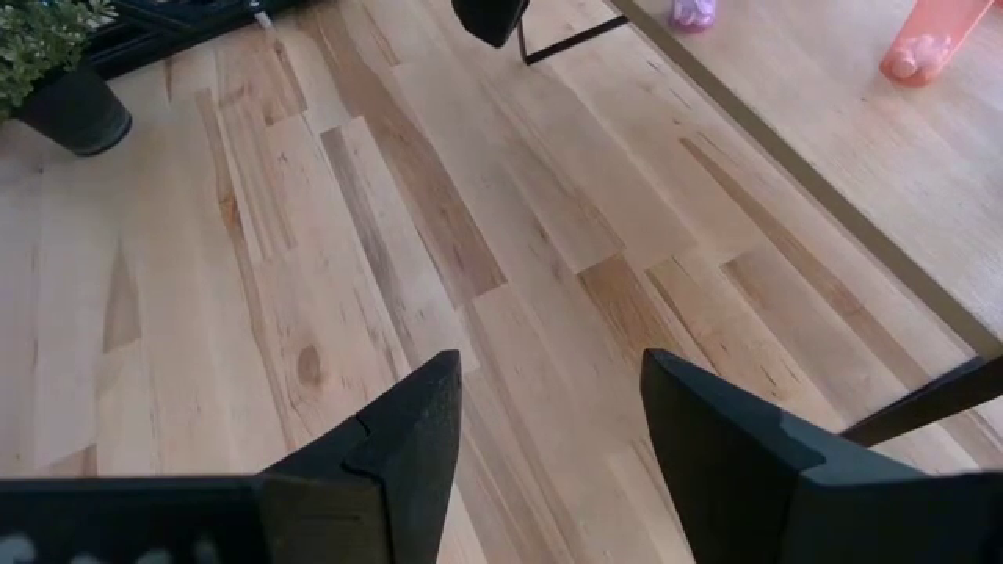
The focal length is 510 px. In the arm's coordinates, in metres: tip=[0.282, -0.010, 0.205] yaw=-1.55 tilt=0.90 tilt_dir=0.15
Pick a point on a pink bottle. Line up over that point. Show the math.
Pink bottle: pixel (942, 39)
Going straight down, the gripper lands at: (589, 503)
Gap right in the image ≈ 0.162 m
Gap up in the image ≈ 0.156 m
Image right, in the arm's axes = (cos(yaw), sin(yaw)) = (cos(-1.55), sin(-1.55)) = (0.021, -1.000)
Image up, in the arm's axes = (-sin(yaw), cos(yaw)) = (1.000, 0.021)
Move = gap right * image right + gap up * image up = 0.162 * (0.021, -1.000) + 0.156 * (1.000, 0.021) = (0.159, -0.159) m
New position = tip + move = (0.282, -0.010) + (0.159, -0.159) = (0.441, -0.169) m
Length of the move = sqrt(0.159^2 + (-0.159)^2) = 0.225 m
Lined up to begin with (within 0.02 m)? 0.225 >= 0.02, so no
